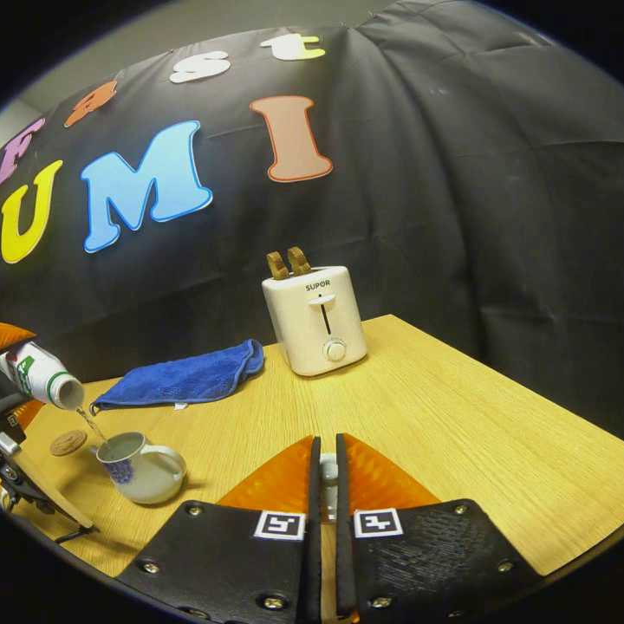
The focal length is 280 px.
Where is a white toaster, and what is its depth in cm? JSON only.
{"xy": [312, 300], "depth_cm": 39.2}
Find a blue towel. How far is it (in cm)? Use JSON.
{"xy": [192, 380], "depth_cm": 42.9}
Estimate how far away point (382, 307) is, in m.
0.709
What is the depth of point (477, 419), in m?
0.210
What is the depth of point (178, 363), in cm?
54.6
